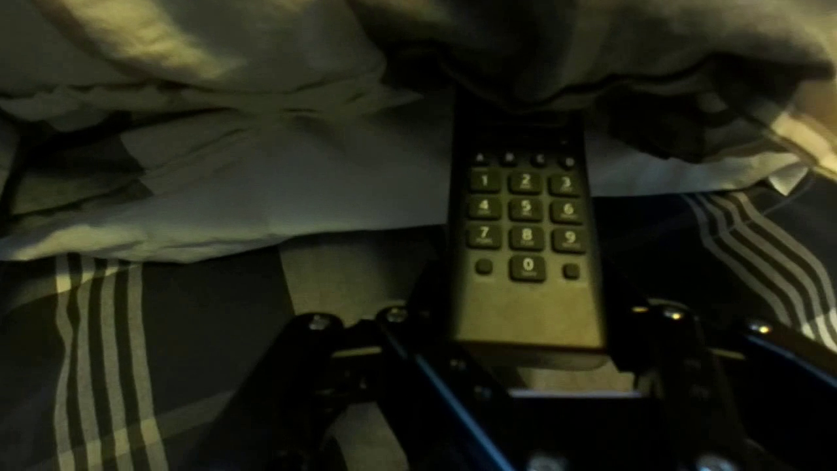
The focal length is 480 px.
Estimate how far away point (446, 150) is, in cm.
22.1
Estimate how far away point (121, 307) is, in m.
0.212
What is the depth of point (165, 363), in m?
0.203
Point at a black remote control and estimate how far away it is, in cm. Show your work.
Pixel: (524, 270)
Opposite edges: (449, 231), (595, 231)
Apparent size = 595 - 449 = 146 px
Actual size ≈ 4.2 cm
Distance from the camera = focal length · actual size / apparent size = 480 · 4.2 / 146 = 13.8 cm
